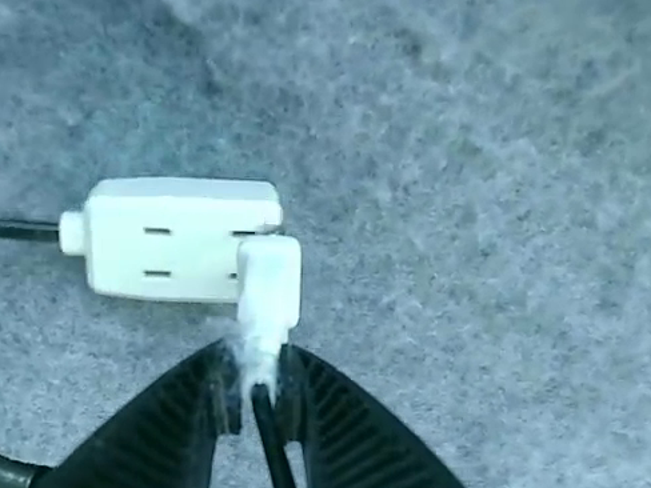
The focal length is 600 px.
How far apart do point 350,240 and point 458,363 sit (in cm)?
5.5

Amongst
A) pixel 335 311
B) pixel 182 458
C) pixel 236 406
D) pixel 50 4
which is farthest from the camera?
pixel 335 311

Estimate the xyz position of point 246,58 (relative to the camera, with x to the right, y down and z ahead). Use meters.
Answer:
(-0.020, -0.047, 0.154)

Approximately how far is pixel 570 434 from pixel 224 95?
0.156m

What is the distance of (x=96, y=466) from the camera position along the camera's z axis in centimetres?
8.9

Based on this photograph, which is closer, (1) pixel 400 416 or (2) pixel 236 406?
(2) pixel 236 406

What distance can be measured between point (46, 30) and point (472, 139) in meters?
0.113

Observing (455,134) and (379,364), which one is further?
(379,364)

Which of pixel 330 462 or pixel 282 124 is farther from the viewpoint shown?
pixel 282 124

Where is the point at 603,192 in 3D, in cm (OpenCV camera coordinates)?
(7.7, -1.4, 17.2)

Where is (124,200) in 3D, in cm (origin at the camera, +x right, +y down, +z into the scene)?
(-5.0, -1.1, 14.8)

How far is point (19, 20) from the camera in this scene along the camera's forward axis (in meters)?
0.148

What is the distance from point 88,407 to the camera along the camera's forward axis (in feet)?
0.629

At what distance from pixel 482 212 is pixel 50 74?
12.2cm

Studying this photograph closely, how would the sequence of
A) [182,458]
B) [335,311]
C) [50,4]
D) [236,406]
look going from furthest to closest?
[335,311]
[50,4]
[236,406]
[182,458]

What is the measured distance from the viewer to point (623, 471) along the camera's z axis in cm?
21.2

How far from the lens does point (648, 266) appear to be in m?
0.181

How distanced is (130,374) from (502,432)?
0.124 m

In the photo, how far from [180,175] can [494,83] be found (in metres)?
0.087

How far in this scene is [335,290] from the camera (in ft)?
0.590

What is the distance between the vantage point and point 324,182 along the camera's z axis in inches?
6.58

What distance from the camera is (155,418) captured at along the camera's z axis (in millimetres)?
102

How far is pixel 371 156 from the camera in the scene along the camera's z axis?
0.165 meters
